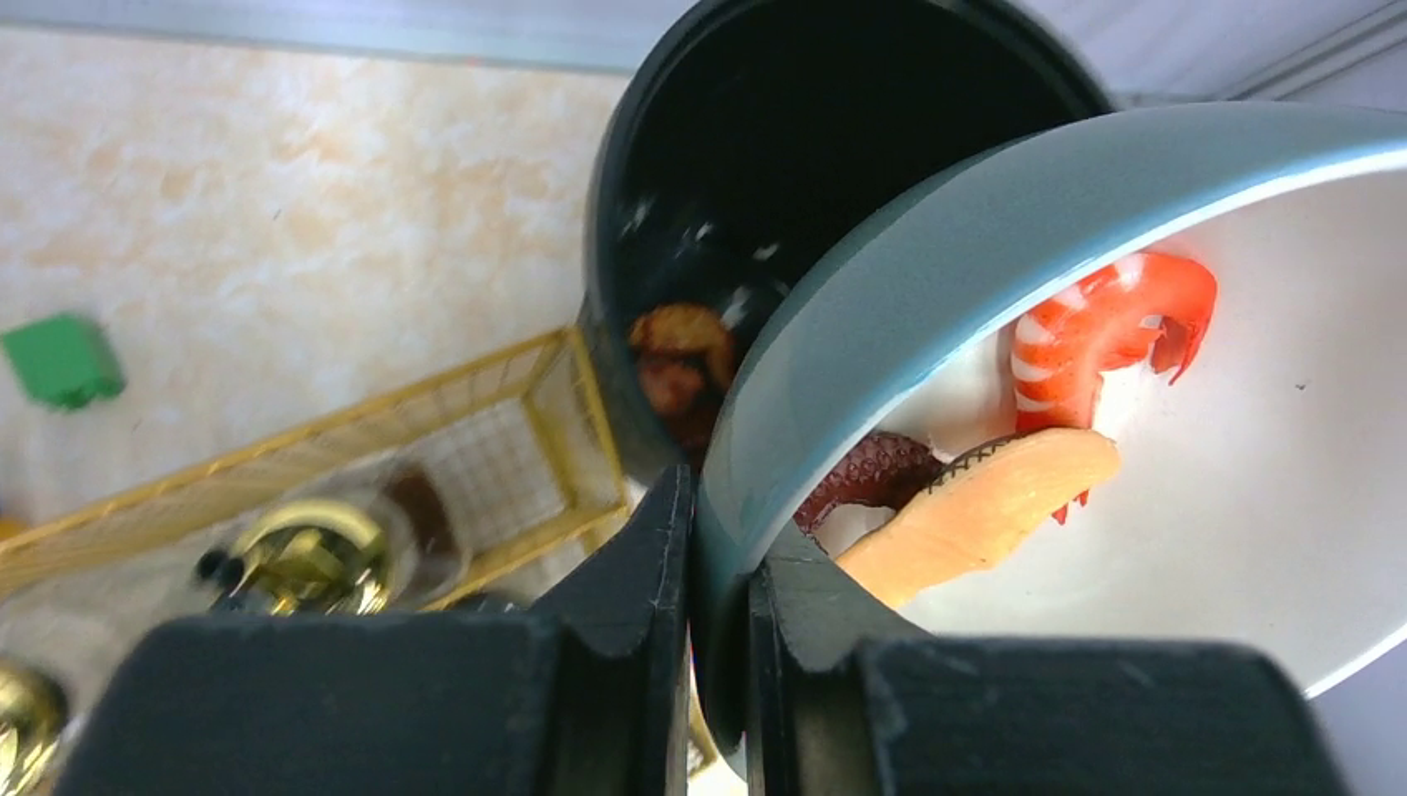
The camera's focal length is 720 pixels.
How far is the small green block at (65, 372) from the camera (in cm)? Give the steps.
Actual size: about 5.1 cm
Endpoints: (46, 317), (79, 409)
Apparent size = sqrt((79 - 46)^2 + (409 - 317)^2) = 98 px
Distance = focal length * actual size / apparent size = 720 * 5.1 / 98 = 37.5 cm
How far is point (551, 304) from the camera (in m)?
0.481
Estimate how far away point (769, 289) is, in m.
0.497
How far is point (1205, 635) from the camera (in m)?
0.173
